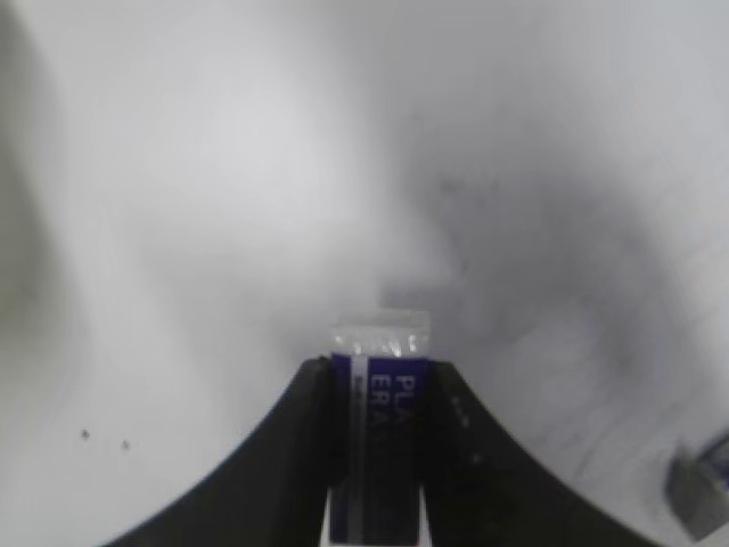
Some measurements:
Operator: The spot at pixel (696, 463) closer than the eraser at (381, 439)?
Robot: no
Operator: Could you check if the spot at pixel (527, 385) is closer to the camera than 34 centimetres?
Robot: yes
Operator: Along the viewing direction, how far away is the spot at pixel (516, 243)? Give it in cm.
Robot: I'd estimate 13.9 centimetres.
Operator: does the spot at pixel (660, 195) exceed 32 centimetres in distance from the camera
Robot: no
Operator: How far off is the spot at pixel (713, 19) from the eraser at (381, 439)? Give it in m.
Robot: Looks like 0.116 metres.
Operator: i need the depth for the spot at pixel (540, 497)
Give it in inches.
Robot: The spot at pixel (540, 497) sits about 2.8 inches away.
